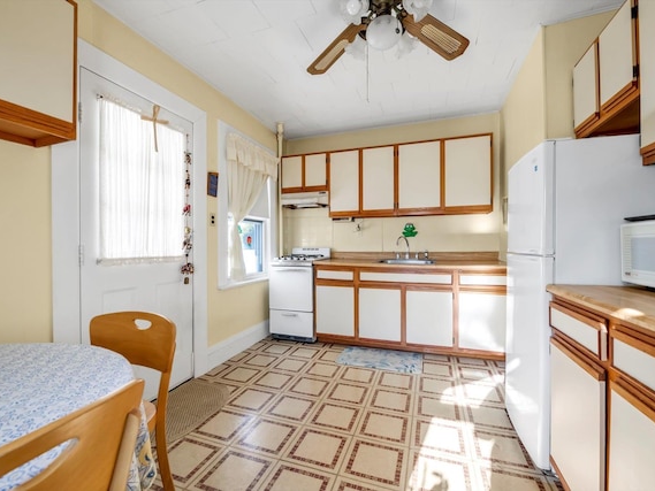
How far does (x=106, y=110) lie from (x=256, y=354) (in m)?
2.32

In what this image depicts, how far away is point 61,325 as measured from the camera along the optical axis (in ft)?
5.13

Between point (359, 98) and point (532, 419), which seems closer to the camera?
point (532, 419)

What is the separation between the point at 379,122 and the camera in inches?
139

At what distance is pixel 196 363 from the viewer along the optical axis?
2460mm

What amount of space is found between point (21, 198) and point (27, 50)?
25.5 inches

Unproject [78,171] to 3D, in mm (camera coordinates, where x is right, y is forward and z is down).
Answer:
(-1372, 1647, -406)

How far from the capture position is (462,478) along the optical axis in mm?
1424

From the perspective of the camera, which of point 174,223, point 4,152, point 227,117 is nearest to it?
point 4,152

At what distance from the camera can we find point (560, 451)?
1304 mm

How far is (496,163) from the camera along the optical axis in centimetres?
316

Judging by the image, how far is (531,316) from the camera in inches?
60.1

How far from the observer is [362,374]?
255cm

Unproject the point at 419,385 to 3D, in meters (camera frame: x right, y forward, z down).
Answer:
(0.71, 2.34, 1.09)

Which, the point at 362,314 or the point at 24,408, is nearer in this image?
the point at 24,408

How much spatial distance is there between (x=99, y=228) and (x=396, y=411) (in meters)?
2.17

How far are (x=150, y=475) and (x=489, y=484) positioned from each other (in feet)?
4.72

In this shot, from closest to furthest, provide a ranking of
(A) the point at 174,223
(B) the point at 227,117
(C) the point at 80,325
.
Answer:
(C) the point at 80,325, (A) the point at 174,223, (B) the point at 227,117

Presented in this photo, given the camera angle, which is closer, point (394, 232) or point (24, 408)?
point (24, 408)

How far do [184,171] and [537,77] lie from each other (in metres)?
2.62

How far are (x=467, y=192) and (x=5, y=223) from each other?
11.2 ft

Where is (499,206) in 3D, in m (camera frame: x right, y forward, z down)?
(1.81, 3.19, -0.41)

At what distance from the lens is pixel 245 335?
122 inches
